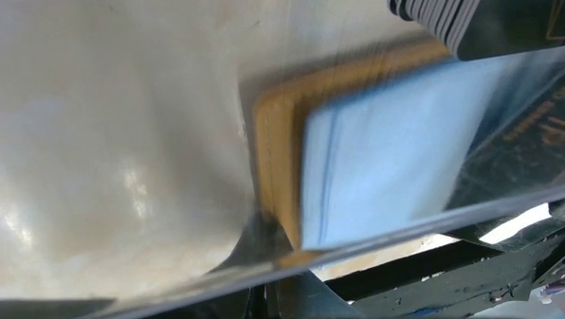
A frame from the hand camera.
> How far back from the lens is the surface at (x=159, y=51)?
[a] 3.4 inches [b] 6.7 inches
[a]
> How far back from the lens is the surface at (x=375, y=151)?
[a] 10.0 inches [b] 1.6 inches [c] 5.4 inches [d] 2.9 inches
[c]
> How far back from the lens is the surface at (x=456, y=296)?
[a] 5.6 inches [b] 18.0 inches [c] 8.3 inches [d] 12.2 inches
[d]
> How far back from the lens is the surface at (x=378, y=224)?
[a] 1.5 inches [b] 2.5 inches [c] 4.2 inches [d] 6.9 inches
[d]
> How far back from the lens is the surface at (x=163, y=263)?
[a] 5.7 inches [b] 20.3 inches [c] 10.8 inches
[a]
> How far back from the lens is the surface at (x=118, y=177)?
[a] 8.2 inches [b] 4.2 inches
[b]
